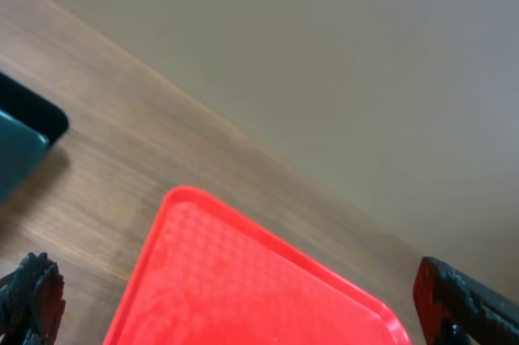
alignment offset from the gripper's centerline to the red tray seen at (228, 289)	left by 0.9 centimetres; down by 22.7 centimetres
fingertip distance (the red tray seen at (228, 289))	30.7 centimetres
